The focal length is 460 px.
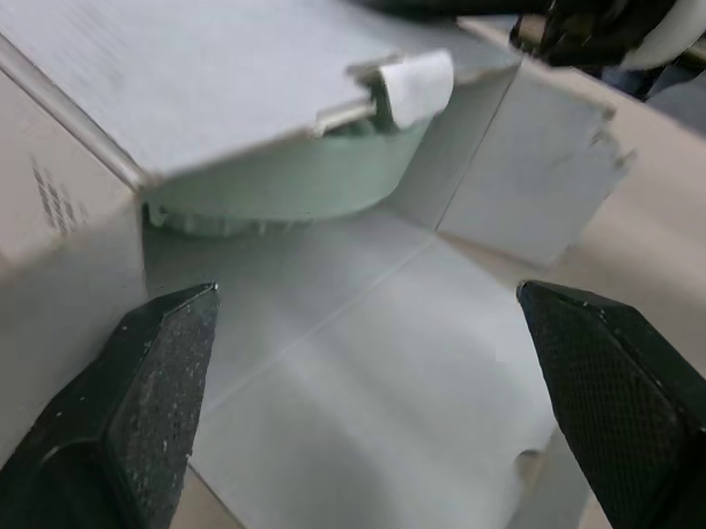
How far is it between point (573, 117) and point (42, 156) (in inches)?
6.72

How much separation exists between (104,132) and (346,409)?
0.095 metres

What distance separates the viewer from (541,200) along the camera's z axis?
19.7 cm

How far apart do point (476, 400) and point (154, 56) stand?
0.432ft

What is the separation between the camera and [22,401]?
0.225 ft

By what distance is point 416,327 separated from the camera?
6.48 inches

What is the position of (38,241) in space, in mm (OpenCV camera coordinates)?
(-42, -3, 60)

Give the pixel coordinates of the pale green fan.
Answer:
(277, 183)

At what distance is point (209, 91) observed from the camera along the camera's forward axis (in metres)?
0.090

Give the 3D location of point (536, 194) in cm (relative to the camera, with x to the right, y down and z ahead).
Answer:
(7.9, -3.0, 19.5)

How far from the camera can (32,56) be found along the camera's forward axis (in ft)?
0.280

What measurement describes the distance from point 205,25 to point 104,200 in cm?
6.5

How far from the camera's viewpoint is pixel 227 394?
0.125 metres

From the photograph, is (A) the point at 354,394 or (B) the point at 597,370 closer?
(B) the point at 597,370

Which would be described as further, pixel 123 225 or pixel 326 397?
pixel 326 397

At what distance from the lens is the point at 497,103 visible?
0.170 metres

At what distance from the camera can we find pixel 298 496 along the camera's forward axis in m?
0.111

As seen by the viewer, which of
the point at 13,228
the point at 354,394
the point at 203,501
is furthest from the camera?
the point at 354,394
